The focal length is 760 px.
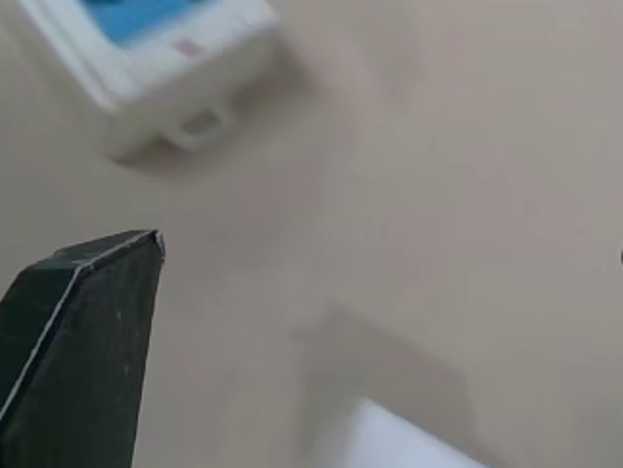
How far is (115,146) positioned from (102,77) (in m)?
0.022

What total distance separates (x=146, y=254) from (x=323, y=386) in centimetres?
11.8

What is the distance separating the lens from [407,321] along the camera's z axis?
22.1cm

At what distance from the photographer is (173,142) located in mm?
226

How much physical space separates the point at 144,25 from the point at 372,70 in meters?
0.083

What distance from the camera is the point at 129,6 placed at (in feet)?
0.669

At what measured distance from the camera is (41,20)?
0.197 metres

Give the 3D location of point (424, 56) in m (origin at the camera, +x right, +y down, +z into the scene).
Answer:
(0.040, -0.062, 0.261)

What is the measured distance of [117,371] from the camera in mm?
87

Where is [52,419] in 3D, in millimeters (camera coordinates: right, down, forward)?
(-23, 16, 68)

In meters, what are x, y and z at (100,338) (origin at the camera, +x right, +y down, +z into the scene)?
(-0.022, 0.011, 0.080)

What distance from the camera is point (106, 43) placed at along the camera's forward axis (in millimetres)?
199

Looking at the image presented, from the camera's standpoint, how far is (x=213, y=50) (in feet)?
0.675

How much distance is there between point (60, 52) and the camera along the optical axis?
196 mm

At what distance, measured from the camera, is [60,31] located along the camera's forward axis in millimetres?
197
